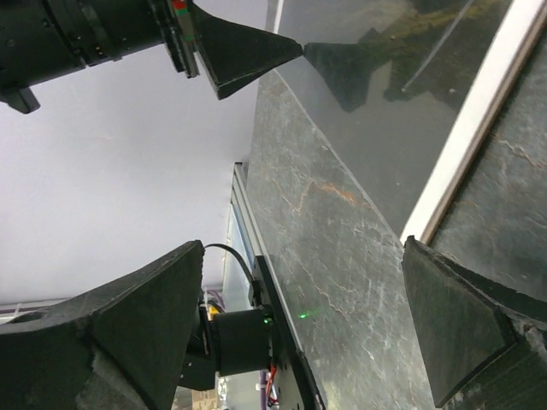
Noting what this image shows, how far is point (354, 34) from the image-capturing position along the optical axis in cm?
22.9

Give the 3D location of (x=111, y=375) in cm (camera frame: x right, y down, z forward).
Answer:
(-3.4, 3.7, 8.2)

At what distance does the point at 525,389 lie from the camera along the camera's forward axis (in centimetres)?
6.2

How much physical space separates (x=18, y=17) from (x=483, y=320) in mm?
276

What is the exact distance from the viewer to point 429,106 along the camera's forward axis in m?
0.164

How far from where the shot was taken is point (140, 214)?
2.097ft

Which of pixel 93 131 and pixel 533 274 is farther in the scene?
pixel 93 131

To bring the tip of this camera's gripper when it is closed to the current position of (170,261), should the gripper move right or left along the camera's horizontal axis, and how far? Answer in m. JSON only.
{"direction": "left", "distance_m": 0.043}

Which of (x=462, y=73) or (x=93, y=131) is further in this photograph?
(x=93, y=131)

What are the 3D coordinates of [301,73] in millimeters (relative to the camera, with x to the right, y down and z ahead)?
(25, -115, 324)

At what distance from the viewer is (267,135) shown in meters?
0.436

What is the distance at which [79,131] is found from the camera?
0.540m

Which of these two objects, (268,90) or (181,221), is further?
(181,221)

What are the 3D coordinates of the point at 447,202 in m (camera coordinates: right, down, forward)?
(0.076, -0.001, 0.155)

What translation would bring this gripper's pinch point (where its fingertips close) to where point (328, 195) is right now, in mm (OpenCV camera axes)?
(30, -25, 127)

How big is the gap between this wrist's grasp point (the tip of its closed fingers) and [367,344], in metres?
0.114

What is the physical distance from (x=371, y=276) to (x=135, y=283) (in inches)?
6.03

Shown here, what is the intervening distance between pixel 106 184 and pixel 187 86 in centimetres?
20.0

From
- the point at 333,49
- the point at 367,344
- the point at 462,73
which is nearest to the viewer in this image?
the point at 462,73

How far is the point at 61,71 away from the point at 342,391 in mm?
287

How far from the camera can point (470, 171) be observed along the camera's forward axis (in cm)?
14.4

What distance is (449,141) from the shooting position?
0.151 metres

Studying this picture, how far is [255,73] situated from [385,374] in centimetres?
23.8

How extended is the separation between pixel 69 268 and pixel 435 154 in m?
0.670

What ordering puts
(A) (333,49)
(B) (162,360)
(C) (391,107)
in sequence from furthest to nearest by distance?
1. (A) (333,49)
2. (C) (391,107)
3. (B) (162,360)

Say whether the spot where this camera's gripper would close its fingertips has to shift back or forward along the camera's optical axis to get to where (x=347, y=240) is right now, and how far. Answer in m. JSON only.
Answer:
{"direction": "forward", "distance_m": 0.099}

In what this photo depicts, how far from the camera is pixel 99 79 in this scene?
0.507m
